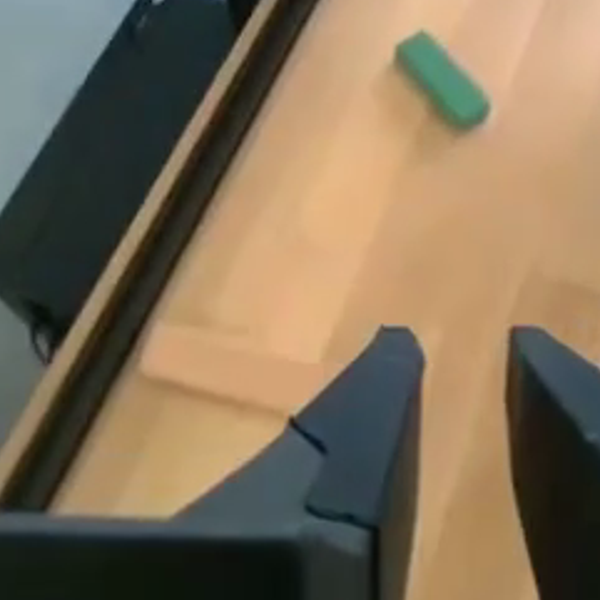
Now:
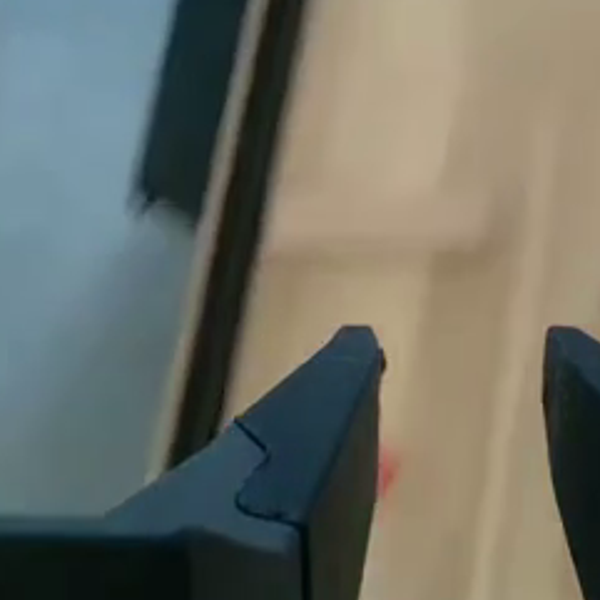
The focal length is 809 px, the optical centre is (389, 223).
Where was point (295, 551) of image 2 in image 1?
on the gripper
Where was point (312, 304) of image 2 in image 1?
[164, 443]
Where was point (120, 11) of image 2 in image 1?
[6, 71]
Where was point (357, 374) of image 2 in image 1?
on the gripper
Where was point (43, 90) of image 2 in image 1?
out of view
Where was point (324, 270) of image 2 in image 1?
[187, 410]
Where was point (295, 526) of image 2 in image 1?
on the gripper
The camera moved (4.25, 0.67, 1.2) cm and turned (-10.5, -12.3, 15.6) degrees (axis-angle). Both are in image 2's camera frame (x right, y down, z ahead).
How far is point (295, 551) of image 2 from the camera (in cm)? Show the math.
In image 1: it moves with the camera, so can't triangulate
Depth by eye: about 5.7 cm
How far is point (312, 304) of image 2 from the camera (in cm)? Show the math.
In image 1: (164, 443)
Lens distortion: small
With the camera's turn undone = (164, 443) rotated by (10.5, 12.3, -15.6) degrees = (389, 313)
Shift in x = 389 - 312 = 77 px
Pixels from centre = 389 - 389 = 0 px
Depth = (focal length * move right - pixels from centre * move ahead) / shift = (809 * 4.25 - 0 * 1.2) / 77 = (3438.25 - 0) / 77 = 3438.25 / 77 = 44.7 cm
